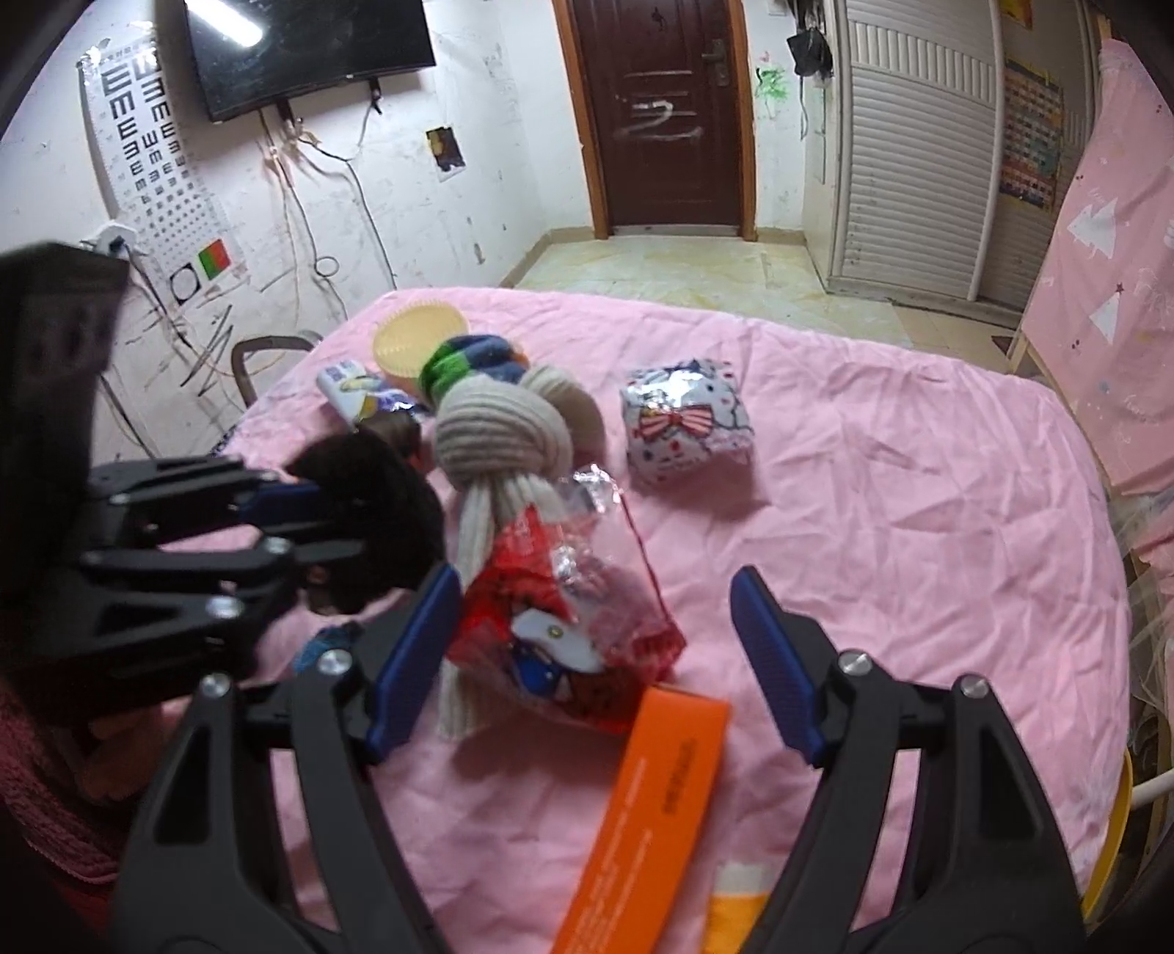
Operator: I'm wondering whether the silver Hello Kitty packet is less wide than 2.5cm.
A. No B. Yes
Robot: A
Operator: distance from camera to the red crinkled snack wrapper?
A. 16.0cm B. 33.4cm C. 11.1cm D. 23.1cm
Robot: C
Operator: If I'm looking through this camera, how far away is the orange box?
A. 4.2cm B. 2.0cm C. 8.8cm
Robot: C
